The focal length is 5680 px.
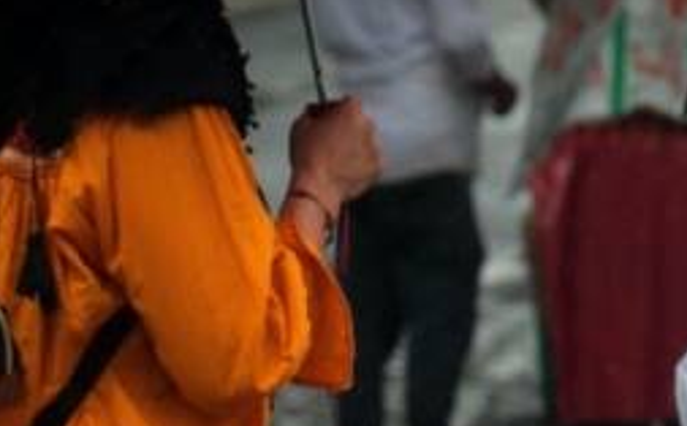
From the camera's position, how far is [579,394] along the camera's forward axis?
1589cm

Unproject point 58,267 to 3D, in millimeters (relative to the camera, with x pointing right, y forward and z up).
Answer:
(-316, 6312, -60)

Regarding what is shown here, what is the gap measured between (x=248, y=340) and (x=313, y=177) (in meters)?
0.65

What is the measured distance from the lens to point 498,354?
68.7ft

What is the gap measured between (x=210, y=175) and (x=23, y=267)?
0.24 m

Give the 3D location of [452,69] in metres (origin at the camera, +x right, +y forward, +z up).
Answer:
(0.29, 15.41, 0.39)

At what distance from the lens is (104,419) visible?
6346 mm

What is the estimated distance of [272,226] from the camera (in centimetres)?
641

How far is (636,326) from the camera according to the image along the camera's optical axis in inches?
618

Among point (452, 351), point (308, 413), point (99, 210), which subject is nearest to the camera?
point (99, 210)

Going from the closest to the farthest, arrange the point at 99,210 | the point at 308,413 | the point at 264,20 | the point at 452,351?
1. the point at 99,210
2. the point at 452,351
3. the point at 308,413
4. the point at 264,20

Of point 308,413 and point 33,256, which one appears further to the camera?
point 308,413

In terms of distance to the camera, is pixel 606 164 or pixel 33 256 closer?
pixel 33 256

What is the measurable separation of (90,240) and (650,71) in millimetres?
9786

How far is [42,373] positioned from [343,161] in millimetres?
692

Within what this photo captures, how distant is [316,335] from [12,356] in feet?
2.05

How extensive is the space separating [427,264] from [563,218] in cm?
56

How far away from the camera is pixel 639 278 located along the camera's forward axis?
616 inches

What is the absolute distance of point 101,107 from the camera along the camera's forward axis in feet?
20.6

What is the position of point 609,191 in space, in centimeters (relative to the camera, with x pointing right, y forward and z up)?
(74, 1575, 6)

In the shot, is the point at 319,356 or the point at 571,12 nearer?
the point at 319,356

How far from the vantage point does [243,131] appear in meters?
6.51

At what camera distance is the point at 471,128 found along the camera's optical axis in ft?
50.8
